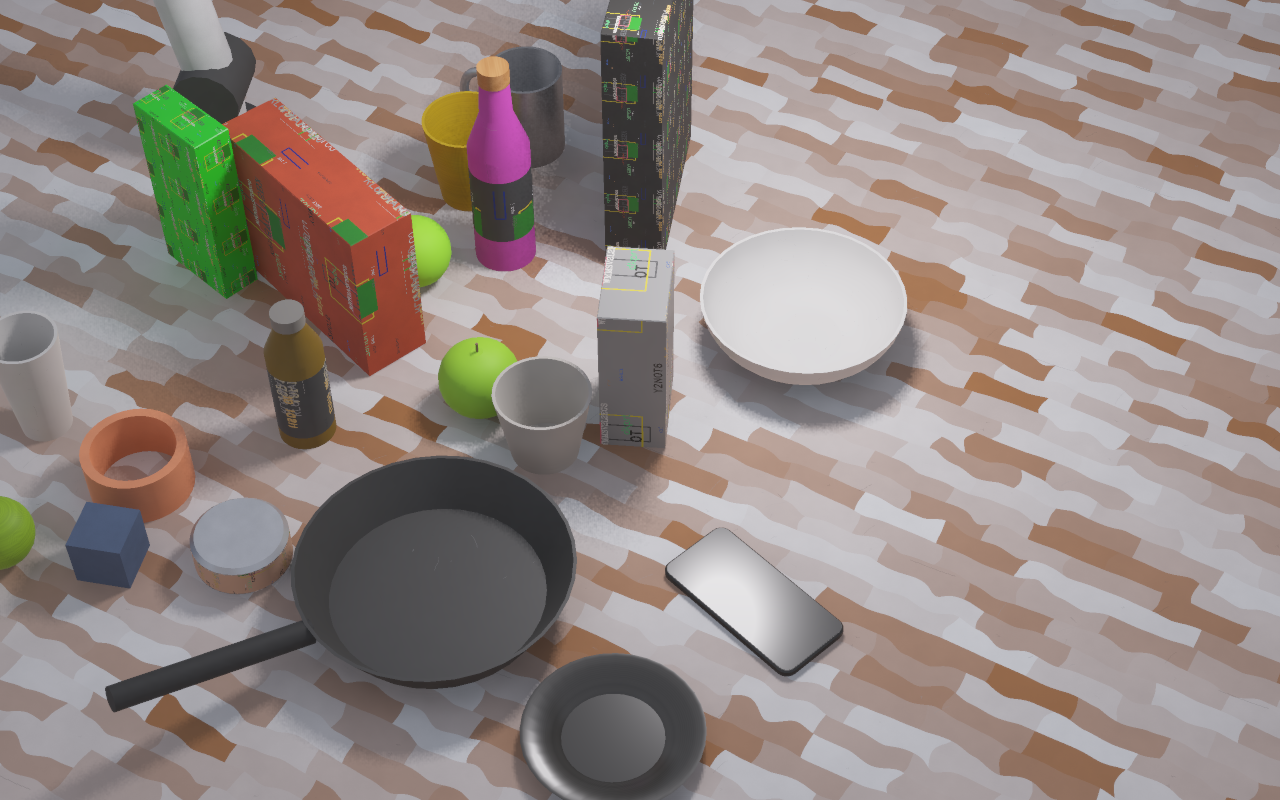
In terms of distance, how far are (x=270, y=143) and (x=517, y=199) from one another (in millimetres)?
238

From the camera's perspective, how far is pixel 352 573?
70.16 inches

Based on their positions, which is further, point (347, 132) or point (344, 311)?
point (347, 132)

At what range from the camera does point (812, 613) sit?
1746 mm

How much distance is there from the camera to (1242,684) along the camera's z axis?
5.594 feet

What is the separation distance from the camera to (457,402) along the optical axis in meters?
1.870

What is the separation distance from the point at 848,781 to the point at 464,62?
3.214 ft

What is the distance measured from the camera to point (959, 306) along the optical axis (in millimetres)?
2003

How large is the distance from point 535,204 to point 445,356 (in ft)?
0.928

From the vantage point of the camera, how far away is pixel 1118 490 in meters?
1.846

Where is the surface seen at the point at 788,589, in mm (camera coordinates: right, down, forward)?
(127, 162, 1763)

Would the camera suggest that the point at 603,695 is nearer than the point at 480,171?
Yes

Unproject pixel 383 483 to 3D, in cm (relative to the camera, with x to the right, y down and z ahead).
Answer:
(-22.5, 7.3, 181.1)

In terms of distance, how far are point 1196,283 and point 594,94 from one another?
66.2cm

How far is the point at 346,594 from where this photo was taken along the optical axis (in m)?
1.767

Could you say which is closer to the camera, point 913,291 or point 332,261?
point 332,261

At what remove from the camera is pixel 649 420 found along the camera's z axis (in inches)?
73.04

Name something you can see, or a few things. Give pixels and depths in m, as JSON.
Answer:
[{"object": "cup", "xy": [34, 374], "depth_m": 1.818}]
